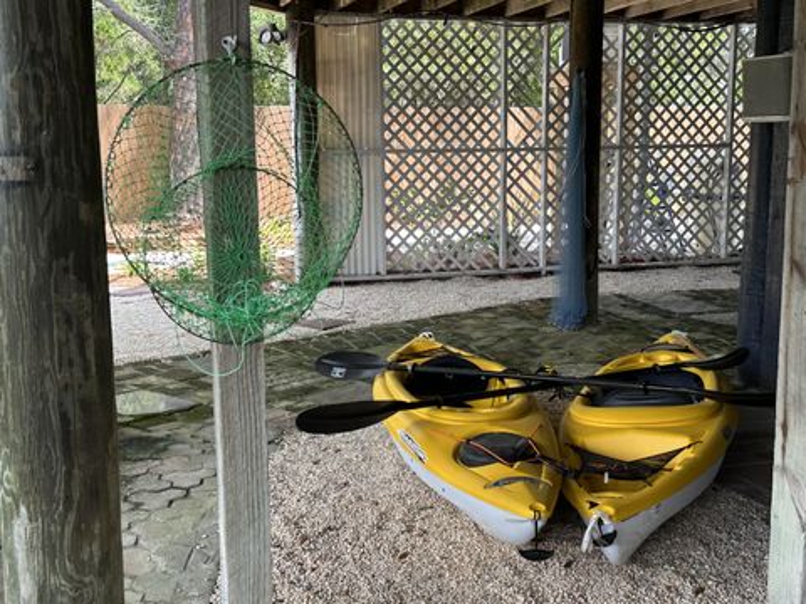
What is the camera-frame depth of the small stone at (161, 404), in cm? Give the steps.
Edge pixels: (116, 408), (197, 402)
Physical size parallel to the image plane ≈ 38.2 cm
Apparent size = √((197 − 116)² + (408 − 402)²) = 81 px
Focal length ≈ 850 px
Distance from the camera = focal length × physical size ÷ apparent size = 850 × 38.2 ÷ 81 = 400.9 cm
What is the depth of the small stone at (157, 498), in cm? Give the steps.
Edge pixels: (126, 503), (187, 495)
Physical size parallel to the image plane ≈ 20.9 cm
Apparent size = √((187 − 126)² + (503 − 495)²) = 62 px
Distance from the camera = focal length × physical size ÷ apparent size = 850 × 20.9 ÷ 62 = 286.5 cm
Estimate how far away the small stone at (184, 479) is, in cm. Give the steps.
Edge pixels: (161, 477), (213, 474)
Physical size parallel to the image plane ≈ 18.9 cm
Apparent size = √((213 − 161)² + (477 − 474)²) = 52 px
Distance from the camera = focal length × physical size ÷ apparent size = 850 × 18.9 ÷ 52 = 308.9 cm
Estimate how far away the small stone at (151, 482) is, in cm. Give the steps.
Edge pixels: (124, 483), (171, 482)
Physical size parallel to the image plane ≈ 16.8 cm
Apparent size = √((171 − 124)² + (483 − 482)²) = 47 px
Distance from the camera = focal length × physical size ÷ apparent size = 850 × 16.8 ÷ 47 = 303.8 cm
